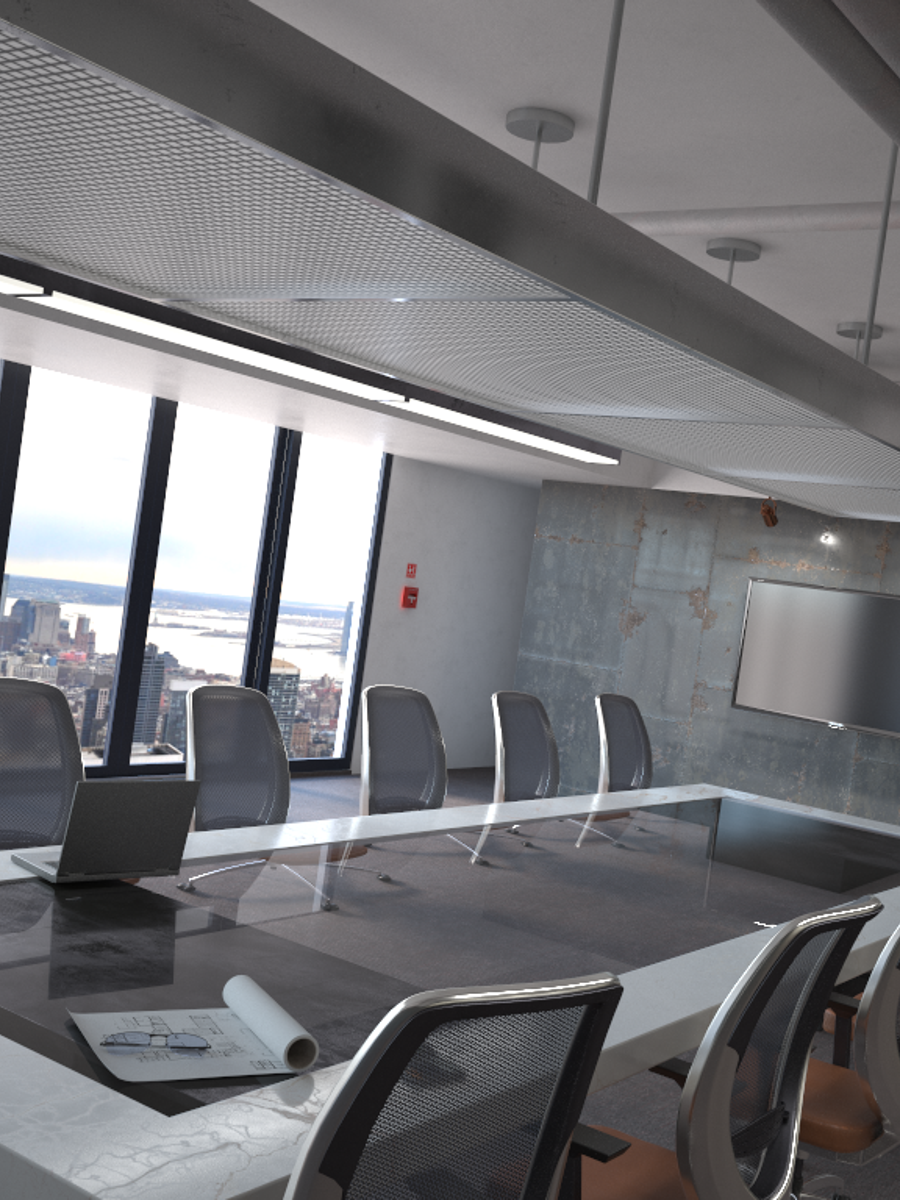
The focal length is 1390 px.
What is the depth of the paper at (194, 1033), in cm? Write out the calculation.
Edge pixels: (84, 1037), (299, 1023)
Actual size ≈ 40.5 cm
Size in pixels = √((299 − 84)² + (1037 − 1023)²) = 215 px
Depth = focal length × actual size / size in pixels = 1390 × 40.5 / 215 = 261.8 cm
